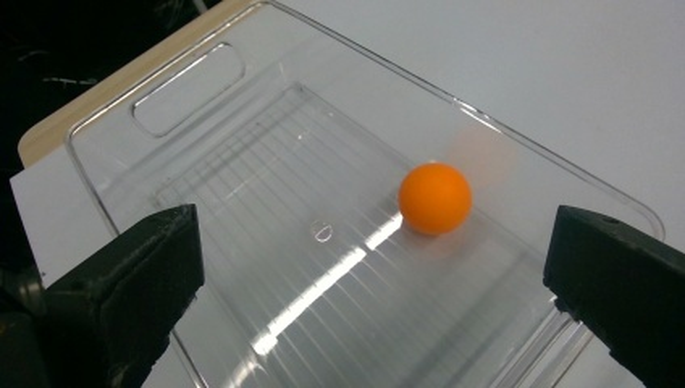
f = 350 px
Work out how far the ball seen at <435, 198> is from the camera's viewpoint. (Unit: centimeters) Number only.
18.6

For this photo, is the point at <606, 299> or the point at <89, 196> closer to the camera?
point at <606, 299>

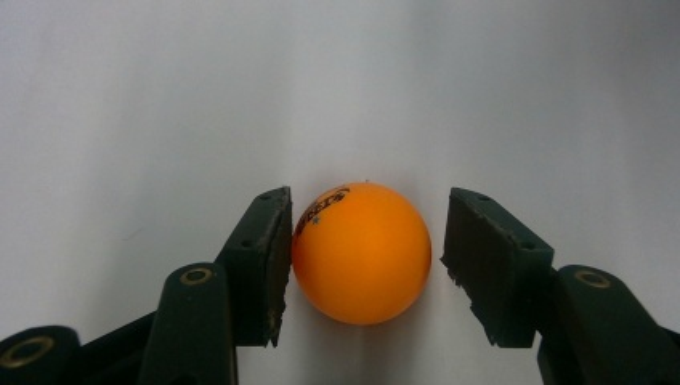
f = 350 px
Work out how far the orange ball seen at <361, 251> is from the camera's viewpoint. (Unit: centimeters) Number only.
7.4

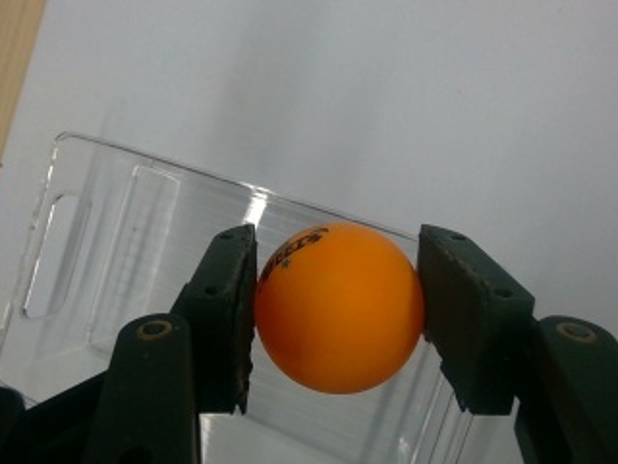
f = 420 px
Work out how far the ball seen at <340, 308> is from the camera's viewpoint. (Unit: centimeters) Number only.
7.6

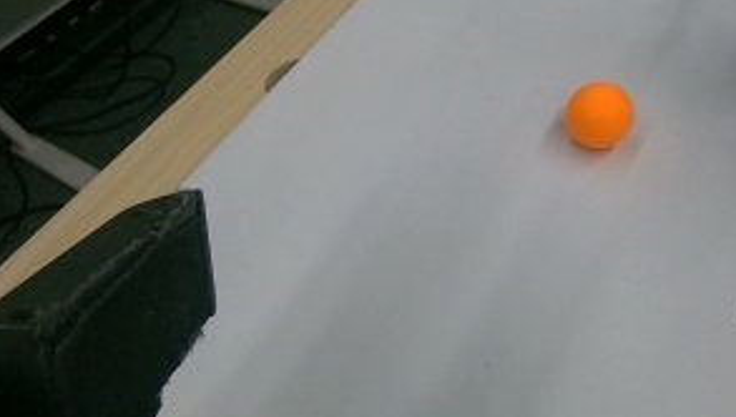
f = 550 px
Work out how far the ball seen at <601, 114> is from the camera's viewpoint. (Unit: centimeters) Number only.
30.0

